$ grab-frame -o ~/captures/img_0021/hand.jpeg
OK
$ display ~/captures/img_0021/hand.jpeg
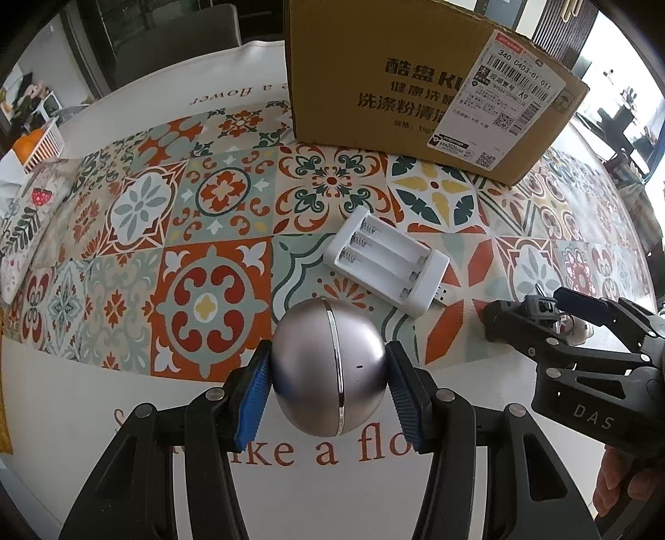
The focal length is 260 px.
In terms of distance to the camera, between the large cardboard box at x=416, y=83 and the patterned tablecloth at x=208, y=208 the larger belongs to the patterned tablecloth.
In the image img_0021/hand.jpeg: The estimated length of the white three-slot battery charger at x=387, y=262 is 0.08 metres.
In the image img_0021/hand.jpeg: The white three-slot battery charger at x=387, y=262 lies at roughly 0.17 metres from the camera.
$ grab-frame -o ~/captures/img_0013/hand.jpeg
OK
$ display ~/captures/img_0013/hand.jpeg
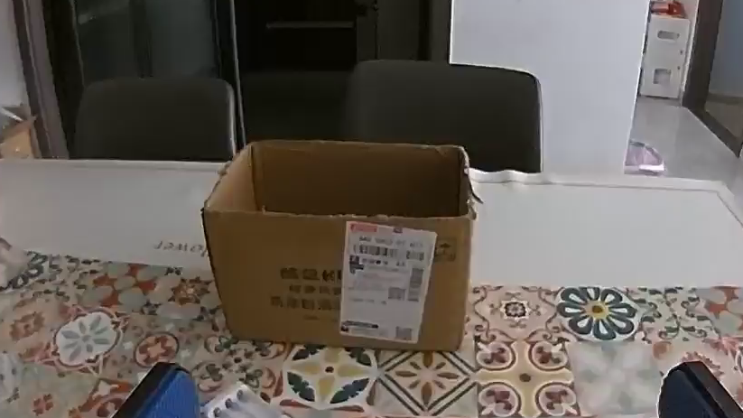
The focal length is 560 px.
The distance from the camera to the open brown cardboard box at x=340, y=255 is 0.47 metres.
